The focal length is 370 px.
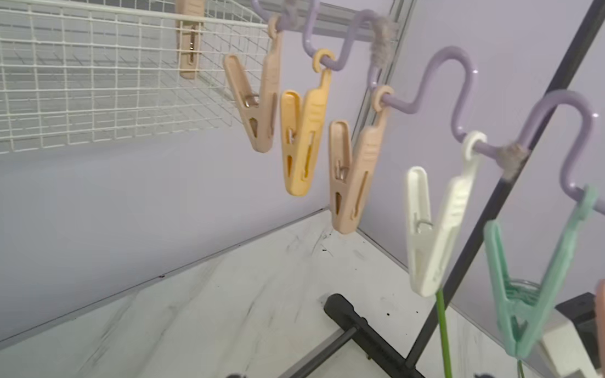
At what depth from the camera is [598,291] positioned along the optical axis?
0.142 metres

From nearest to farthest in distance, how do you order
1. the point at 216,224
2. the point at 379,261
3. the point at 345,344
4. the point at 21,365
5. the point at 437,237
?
the point at 437,237
the point at 21,365
the point at 345,344
the point at 216,224
the point at 379,261

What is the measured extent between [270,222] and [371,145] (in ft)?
1.945

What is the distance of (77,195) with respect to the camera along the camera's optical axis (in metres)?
0.474

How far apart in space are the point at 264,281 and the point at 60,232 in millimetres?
280

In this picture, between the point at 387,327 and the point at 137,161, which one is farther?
the point at 387,327

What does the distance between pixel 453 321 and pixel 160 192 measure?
1.731 ft

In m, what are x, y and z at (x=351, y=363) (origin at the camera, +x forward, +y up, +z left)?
(0.536, -0.239, -0.074)

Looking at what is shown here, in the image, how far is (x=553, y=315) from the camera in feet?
0.697

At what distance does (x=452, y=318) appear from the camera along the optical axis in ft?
2.139

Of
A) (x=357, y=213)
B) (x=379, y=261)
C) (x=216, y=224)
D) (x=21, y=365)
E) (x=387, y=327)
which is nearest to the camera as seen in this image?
(x=357, y=213)

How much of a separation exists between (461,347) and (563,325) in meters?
0.456

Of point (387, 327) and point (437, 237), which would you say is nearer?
point (437, 237)

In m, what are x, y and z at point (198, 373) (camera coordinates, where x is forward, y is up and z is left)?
(0.487, -0.214, 0.123)

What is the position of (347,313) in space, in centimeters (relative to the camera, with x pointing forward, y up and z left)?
(57.9, -18.4, -7.4)

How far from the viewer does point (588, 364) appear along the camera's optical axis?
191mm

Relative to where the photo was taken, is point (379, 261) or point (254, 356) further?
point (379, 261)

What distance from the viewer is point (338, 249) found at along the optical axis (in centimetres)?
74.2

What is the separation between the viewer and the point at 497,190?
367mm

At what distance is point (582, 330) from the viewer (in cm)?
19.3

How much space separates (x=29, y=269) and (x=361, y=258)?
1.635 ft

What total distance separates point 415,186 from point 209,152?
434 millimetres

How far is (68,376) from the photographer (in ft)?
1.509
